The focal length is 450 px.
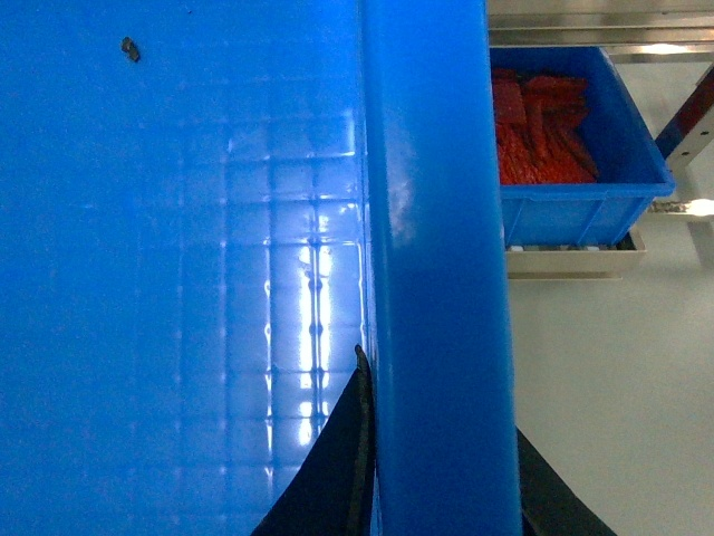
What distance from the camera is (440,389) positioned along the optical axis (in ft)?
0.20

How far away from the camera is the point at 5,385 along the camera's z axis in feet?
0.69

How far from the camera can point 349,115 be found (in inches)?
8.95

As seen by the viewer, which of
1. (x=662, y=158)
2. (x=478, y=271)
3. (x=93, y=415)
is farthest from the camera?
(x=662, y=158)

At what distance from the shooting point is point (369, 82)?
65 millimetres

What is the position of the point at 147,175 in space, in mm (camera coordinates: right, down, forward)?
(-109, -51, 223)

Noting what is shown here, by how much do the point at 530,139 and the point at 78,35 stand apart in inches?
32.99

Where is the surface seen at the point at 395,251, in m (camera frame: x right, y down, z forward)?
(0.004, -0.004, 0.062)

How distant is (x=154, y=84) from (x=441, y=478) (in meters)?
0.24

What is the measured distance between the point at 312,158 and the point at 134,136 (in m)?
0.09

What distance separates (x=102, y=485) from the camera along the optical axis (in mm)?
202

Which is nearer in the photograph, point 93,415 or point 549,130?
point 93,415

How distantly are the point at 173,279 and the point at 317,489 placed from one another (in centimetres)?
17.6

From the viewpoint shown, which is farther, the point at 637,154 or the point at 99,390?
the point at 637,154

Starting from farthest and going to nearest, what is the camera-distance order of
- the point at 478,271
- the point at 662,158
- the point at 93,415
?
the point at 662,158, the point at 93,415, the point at 478,271

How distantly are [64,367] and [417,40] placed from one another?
0.22 m

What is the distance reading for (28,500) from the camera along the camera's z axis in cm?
20.7

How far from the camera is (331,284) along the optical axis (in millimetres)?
212

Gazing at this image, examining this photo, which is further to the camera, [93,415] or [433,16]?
[93,415]

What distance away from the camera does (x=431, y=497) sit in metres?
0.06

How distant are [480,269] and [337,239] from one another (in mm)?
159

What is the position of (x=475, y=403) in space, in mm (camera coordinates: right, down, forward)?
(15, 17, 61)

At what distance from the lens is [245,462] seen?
0.655 feet
